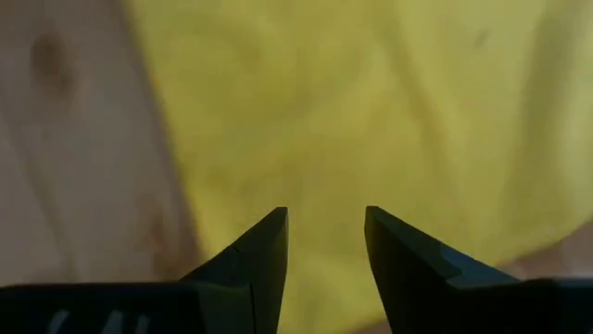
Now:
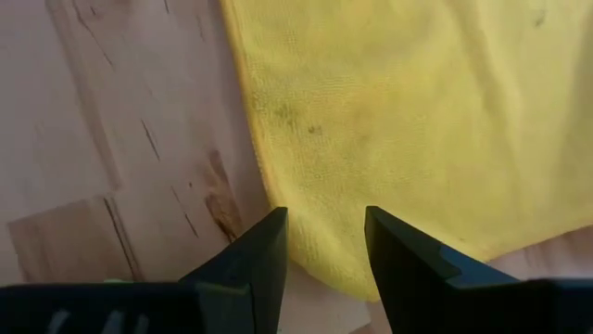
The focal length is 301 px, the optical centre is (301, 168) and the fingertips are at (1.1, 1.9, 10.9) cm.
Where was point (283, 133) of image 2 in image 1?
[215, 193]
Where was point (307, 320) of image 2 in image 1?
out of view
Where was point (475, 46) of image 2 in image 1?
[410, 80]
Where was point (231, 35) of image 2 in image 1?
[161, 111]
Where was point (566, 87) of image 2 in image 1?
[514, 109]
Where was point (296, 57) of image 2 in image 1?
[223, 120]
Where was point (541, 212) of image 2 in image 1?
[490, 240]
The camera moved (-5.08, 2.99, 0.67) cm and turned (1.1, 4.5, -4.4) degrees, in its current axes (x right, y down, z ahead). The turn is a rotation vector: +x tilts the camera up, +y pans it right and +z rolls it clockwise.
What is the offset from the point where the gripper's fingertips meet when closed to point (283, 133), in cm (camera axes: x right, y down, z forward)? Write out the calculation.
Same point in image 1: (215, 193)
Lens distortion: small
Without the rotation = (215, 193) rotated by (-1.1, -4.5, 4.4) degrees = (187, 192)
Parallax in x = 187 - 283 = -96 px
Pixels from centre = 187 - 301 = -114 px
Depth = (focal length * move right - pixels from centre * move ahead) / parallax = (301 * (-5.08) - (-114) * 0.67) / (-96) = (-1529.08 - (-76.38)) / (-96) = -1452.7 / (-96) = 15.1 cm
Right of the camera = (x - centre x) * depth / focal length = (283 - 301) * 15.1 / 301 = -0.9 cm
Down from the camera = (y - centre y) * depth / focal length = (133 - 168) * 15.1 / 301 = -1.8 cm
From the fingertips = (right, down, depth) - fingertips = (-0.9, -1.8, 15.1) - (1.1, 1.9, 10.9) = (-2.0, -3.7, 4.2) cm
Would closing now pinch that exact spot? no
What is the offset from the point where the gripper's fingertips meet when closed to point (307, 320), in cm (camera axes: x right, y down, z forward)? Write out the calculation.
Same point in image 1: out of view, so can't triangulate
Estimated depth ~ 14.3 cm
Right of the camera = (x - centre x) * depth / focal length = (307 - 301) * 14.3 / 301 = 0.3 cm
Down from the camera = (y - centre y) * depth / focal length = (320 - 168) * 14.3 / 301 = 7.2 cm
From the fingertips = (right, down, depth) - fingertips = (0.3, 7.2, 14.3) - (1.1, 1.9, 10.9) = (-0.8, 5.3, 3.4) cm
Would closing now pinch that exact spot? no
